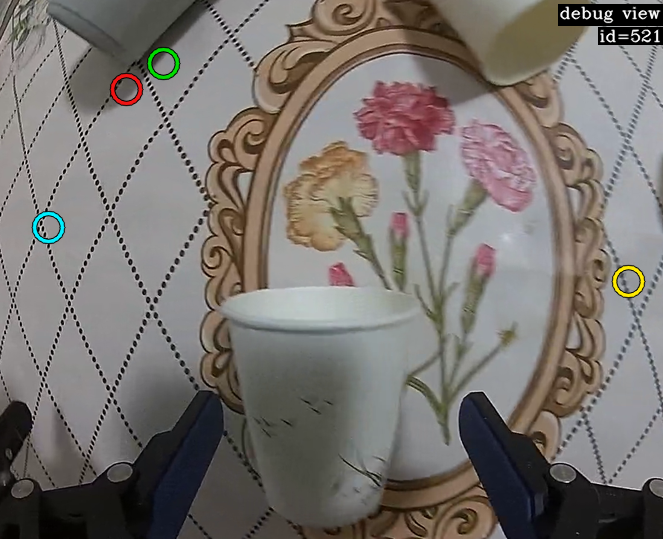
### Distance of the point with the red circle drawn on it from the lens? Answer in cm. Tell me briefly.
About 19.1 cm.

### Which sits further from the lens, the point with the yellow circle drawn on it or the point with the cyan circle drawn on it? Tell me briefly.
The point with the cyan circle drawn on it is more distant.

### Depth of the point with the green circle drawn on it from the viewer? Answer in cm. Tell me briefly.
It's roughly 18.9 cm from the lens.

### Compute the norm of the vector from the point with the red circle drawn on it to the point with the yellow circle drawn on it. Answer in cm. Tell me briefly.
Around 32.1 cm.

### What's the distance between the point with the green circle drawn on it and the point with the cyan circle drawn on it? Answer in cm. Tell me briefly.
About 12.9 cm, straight-line.

